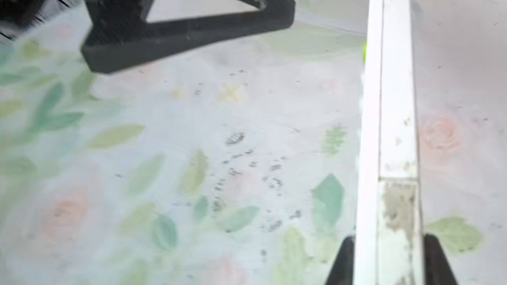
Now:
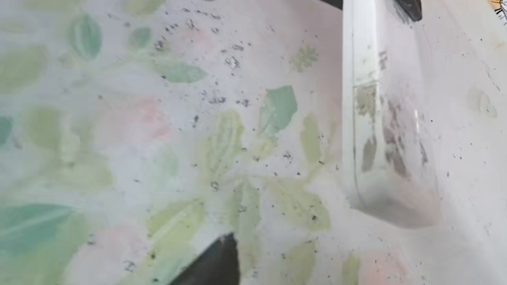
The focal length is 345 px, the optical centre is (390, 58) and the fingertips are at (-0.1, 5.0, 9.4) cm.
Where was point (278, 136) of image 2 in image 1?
[336, 228]
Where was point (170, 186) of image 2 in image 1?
out of view
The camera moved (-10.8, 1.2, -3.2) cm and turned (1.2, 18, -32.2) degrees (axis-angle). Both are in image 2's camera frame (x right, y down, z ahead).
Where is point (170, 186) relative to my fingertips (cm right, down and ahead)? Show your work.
In image 1: out of view, so can't triangulate
Depth ≈ 23.9 cm
Right of the camera ≈ -15.2 cm
Down from the camera ≈ 8.3 cm
Offset = (right, down, depth) - fingertips = (-15.2, 8.3, 23.9) - (-0.1, 5.0, 9.4) = (-15.1, 3.3, 14.5) cm
If I closed now, would that point be between the fingertips? no
